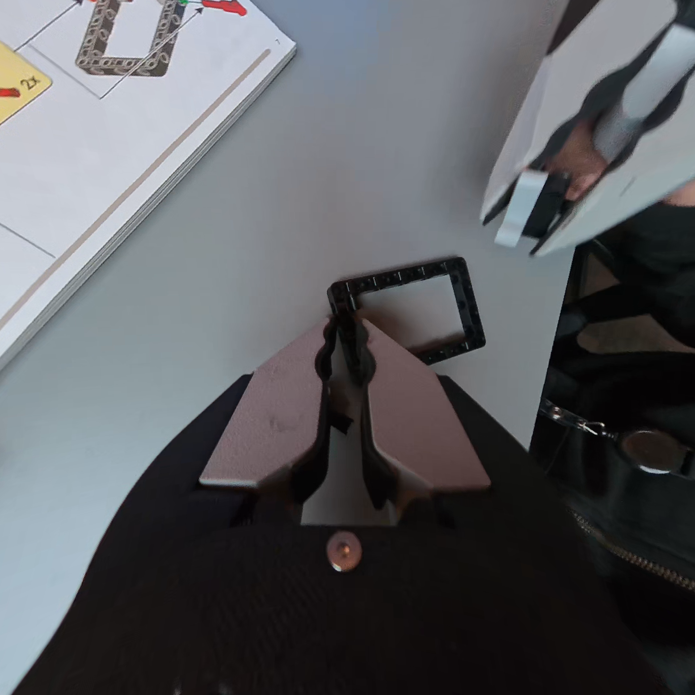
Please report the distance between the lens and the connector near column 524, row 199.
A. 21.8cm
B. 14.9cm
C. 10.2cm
C. 10.2cm
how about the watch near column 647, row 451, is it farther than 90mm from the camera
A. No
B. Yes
B. Yes
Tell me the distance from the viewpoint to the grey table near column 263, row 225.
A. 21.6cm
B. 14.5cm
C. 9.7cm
B. 14.5cm
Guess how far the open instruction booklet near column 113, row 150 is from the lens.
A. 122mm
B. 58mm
A. 122mm
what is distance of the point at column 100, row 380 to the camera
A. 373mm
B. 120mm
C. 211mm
B. 120mm
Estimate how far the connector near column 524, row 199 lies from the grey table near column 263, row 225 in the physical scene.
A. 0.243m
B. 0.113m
B. 0.113m
